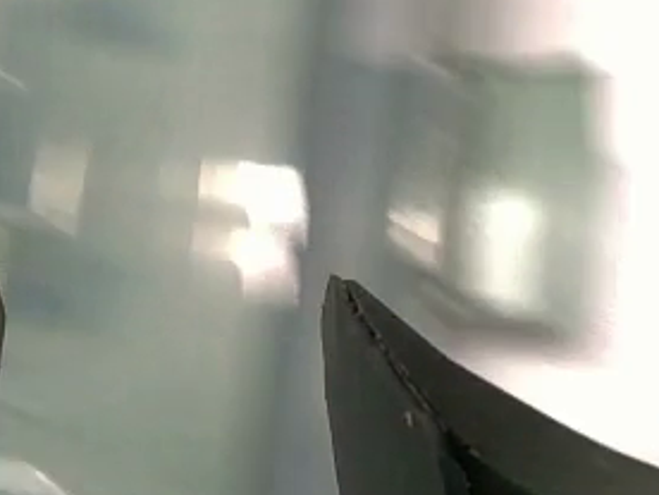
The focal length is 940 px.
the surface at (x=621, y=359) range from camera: 40.9 centimeters
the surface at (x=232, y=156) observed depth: 23.8 centimeters
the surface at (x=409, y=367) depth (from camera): 11.0 centimeters
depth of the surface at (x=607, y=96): 42.4 centimeters
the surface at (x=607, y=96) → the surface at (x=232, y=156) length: 23.9 centimeters
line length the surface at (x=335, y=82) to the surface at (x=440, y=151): 10.2 centimeters
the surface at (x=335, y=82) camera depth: 24.2 centimeters
